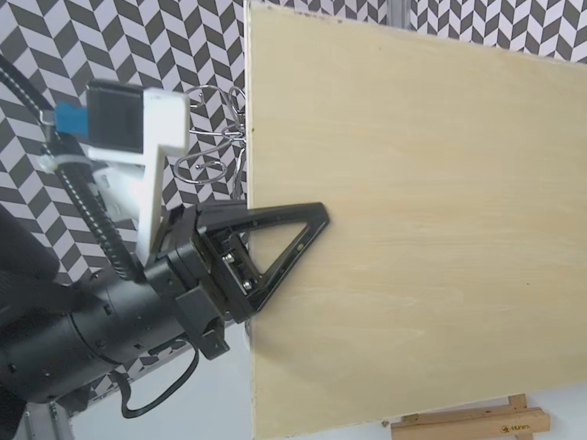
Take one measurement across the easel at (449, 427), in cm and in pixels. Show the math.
Actual size ≈ 19.5 cm
Opposite edges: (391, 434), (549, 416)
Size in the image = √((549 − 391)² + (434 − 416)²) = 159 px
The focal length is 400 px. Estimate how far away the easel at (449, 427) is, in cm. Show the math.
Distance from the camera = focal length × actual size ÷ size in the image = 400 × 19.5 ÷ 159 = 49.1 cm
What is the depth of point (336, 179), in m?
0.263
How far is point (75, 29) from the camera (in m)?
0.480
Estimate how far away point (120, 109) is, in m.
0.209
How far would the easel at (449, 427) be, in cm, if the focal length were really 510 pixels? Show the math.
Distance from the camera = focal length × actual size ÷ size in the image = 510 × 19.5 ÷ 159 = 62.5 cm
